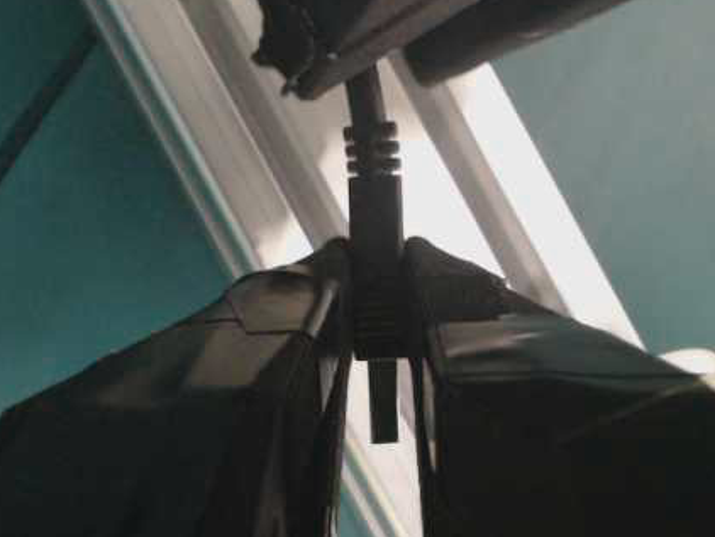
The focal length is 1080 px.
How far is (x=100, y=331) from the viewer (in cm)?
20.6

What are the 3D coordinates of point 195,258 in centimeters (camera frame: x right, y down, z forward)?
(-3.1, -0.2, 21.1)

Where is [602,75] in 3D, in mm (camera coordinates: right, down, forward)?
(54, -43, 237)

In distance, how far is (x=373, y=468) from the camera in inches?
7.47

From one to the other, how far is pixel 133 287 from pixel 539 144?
9.0 cm

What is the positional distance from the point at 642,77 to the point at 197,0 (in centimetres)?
10.4

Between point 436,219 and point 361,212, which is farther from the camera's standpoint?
point 436,219

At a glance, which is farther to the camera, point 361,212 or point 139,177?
point 139,177

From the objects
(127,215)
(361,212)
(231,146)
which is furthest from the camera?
(127,215)

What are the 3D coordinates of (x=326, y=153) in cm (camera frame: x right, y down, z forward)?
(-0.6, -2.0, 19.0)

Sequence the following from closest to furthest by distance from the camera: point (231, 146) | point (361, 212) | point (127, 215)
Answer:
point (361, 212) < point (231, 146) < point (127, 215)

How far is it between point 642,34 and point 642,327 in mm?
66

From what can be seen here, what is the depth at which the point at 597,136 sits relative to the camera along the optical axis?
0.770 ft

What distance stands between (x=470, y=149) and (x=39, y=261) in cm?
8.3

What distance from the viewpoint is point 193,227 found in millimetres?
212

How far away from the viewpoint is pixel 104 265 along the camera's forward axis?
0.679ft

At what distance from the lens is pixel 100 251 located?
0.207m

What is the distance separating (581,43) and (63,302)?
123mm

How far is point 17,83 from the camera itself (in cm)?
20.7

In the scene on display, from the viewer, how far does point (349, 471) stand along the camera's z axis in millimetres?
199

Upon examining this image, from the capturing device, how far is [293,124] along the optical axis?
0.190 m

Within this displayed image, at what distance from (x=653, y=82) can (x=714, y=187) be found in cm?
2.8
